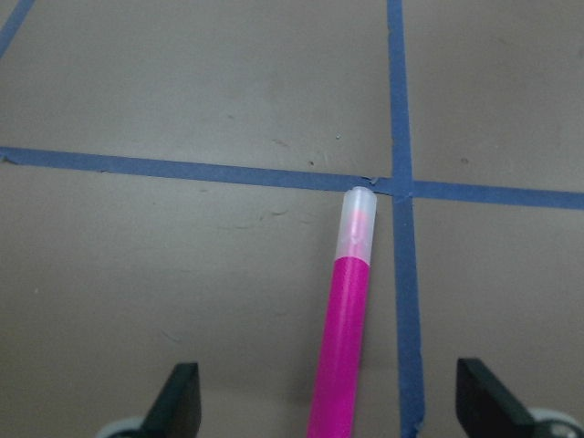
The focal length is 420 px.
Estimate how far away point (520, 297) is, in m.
0.188
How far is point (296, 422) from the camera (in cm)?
16.5
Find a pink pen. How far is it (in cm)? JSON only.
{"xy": [335, 387], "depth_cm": 16.1}
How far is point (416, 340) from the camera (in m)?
0.179
